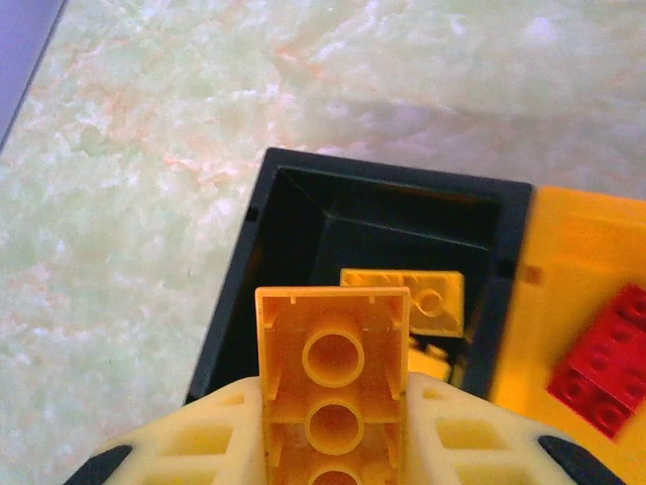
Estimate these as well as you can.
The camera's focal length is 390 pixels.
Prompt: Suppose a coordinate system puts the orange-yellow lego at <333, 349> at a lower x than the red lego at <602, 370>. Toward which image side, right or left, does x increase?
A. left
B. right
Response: B

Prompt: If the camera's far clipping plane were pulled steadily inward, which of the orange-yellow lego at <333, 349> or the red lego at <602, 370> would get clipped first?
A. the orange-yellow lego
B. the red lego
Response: B

